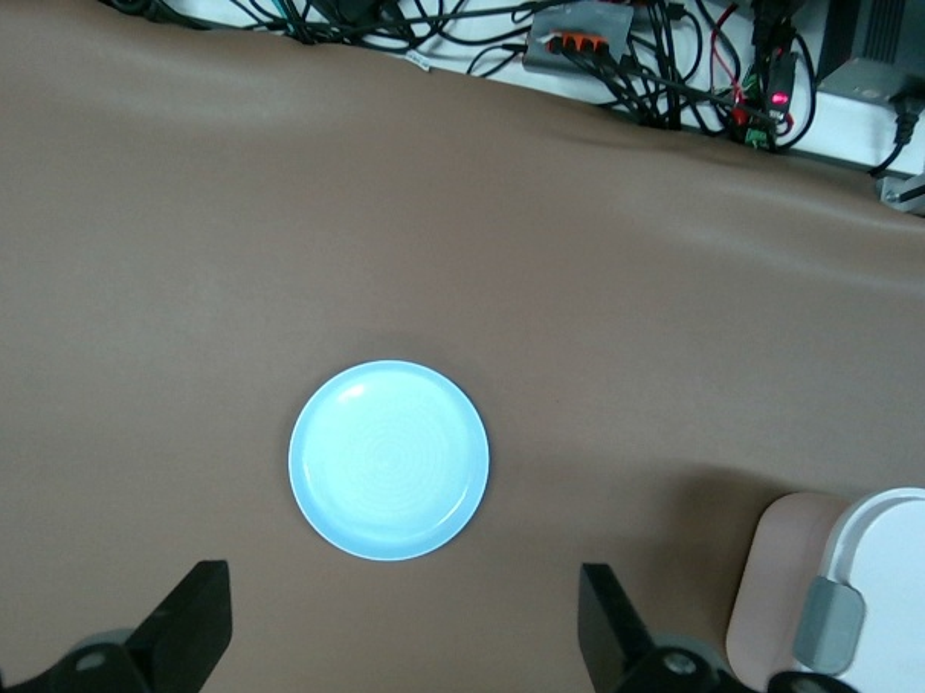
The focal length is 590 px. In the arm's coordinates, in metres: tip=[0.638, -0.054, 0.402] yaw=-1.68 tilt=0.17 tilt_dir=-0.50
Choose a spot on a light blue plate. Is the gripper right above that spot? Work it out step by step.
Light blue plate: pixel (386, 461)
Where the gripper would land: (404, 469)
Gap right in the picture: about -0.016 m
Gap up in the picture: about 0.007 m
Picture right, in the arm's axes = (cos(yaw), sin(yaw)) = (cos(-1.68), sin(-1.68)) = (-0.109, -0.994)
Picture up, in the arm's axes = (-sin(yaw), cos(yaw)) = (0.994, -0.109)
Move = gap right * picture right + gap up * picture up = -0.016 * (-0.109, -0.994) + 0.007 * (0.994, -0.109) = (0.009, 0.015) m
New position = tip + move = (0.638, -0.054) + (0.009, 0.015) = (0.647, -0.039) m
Distance to move = sqrt(0.009^2 + 0.015^2) = 0.017 m
Lined up (within 0.02 m)? 0.017 < 0.02, so yes
